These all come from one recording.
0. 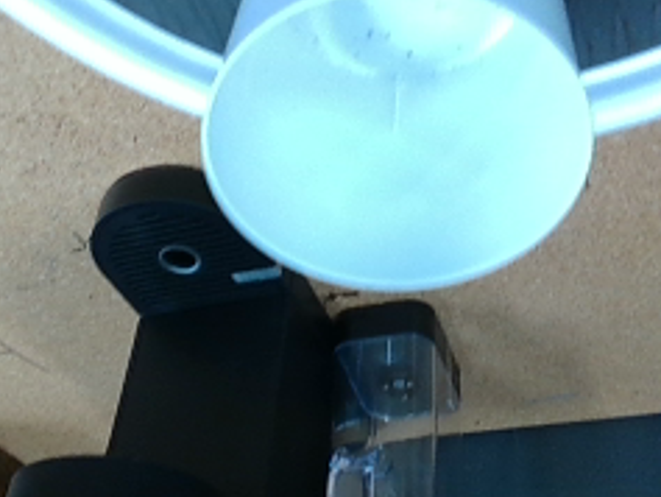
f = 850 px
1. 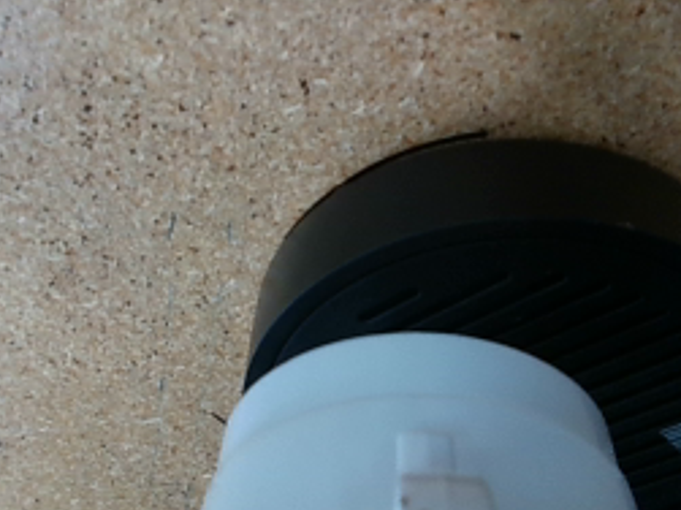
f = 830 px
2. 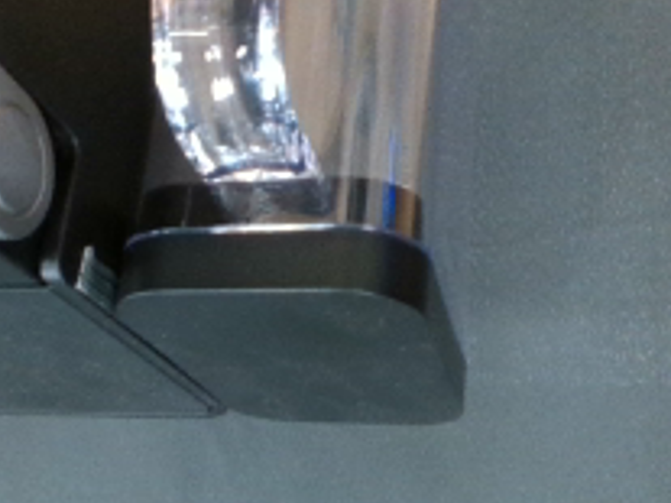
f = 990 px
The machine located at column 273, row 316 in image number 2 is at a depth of 236 millimetres.
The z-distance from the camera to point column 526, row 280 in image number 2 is 432 millimetres.
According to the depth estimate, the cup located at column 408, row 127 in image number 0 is 218 millimetres from the camera.
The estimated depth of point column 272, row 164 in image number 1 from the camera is 181 millimetres.
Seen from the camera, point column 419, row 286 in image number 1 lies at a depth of 161 millimetres.
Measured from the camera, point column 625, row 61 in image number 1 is 161 millimetres away.
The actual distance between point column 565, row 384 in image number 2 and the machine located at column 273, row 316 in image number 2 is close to 208 millimetres.
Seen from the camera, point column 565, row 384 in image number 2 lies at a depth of 409 millimetres.
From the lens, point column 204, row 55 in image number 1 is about 165 millimetres away.
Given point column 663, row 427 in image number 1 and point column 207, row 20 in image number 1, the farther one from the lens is point column 663, row 427 in image number 1.
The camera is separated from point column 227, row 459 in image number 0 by 510 millimetres.
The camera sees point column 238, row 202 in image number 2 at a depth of 230 millimetres.
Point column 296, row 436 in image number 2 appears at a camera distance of 428 millimetres.
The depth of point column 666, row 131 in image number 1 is 171 millimetres.
